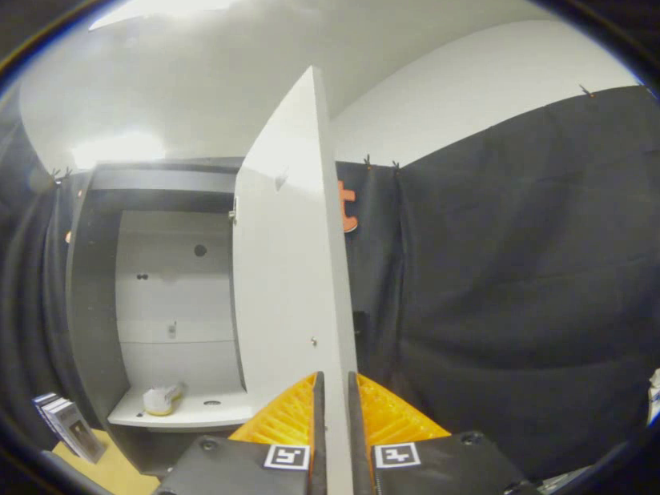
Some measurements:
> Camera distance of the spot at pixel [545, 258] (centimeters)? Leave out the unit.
62.4
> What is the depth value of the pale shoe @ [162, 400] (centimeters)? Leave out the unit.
33.7
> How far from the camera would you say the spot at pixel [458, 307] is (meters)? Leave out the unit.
0.856
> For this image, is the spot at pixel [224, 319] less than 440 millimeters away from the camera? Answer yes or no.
no
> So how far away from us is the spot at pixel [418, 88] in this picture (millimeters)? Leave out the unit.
1347
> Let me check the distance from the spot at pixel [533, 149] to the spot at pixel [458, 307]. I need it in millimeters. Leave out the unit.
761
